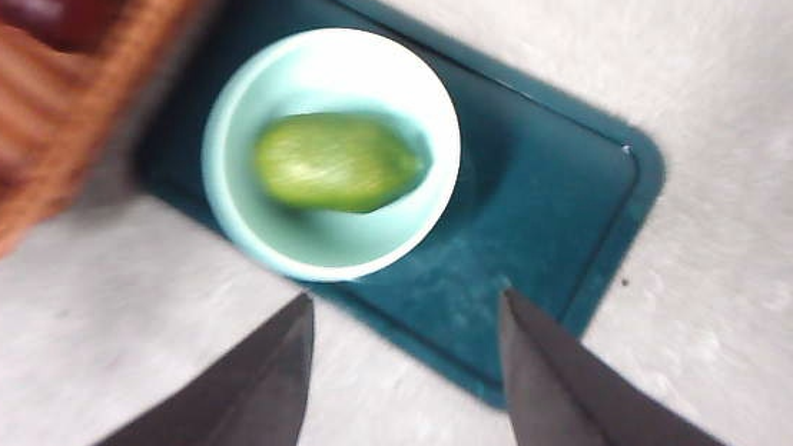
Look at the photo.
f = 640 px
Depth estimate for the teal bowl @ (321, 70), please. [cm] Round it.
33 cm

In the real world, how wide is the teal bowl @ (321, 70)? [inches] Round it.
5 in

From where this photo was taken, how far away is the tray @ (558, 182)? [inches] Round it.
13 in

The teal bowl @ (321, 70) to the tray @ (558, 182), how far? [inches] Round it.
5 in

